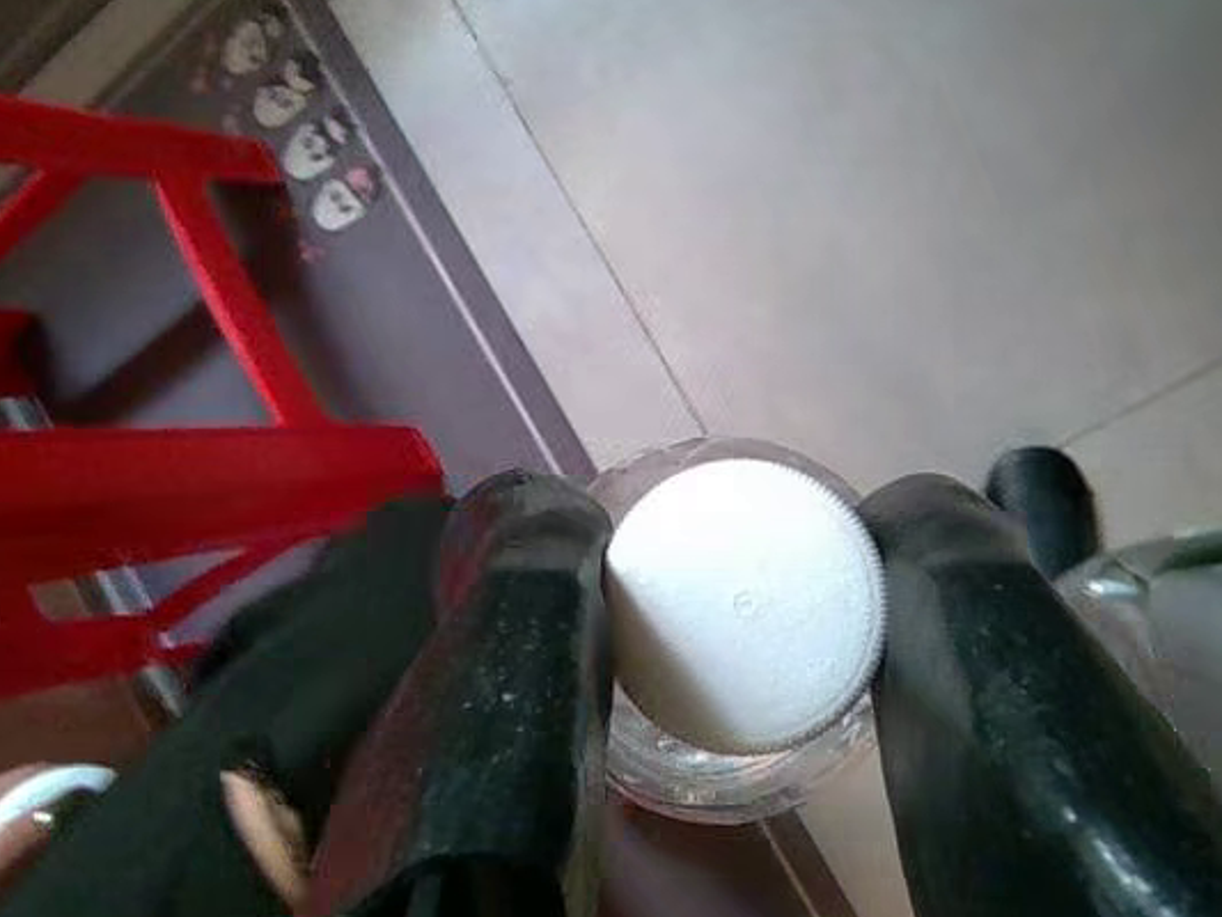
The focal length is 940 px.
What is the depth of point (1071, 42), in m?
0.607
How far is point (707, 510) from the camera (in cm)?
8.7
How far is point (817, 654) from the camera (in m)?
0.085
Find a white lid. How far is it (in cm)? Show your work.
Pixel: (743, 578)
Edge pixels: (743, 459), (743, 753)
Apparent span = 753 - 459 = 294 px
True span: about 2.7 cm
Depth = focal length * true span / apparent span = 940 * 2.7 / 294 = 8.6 cm
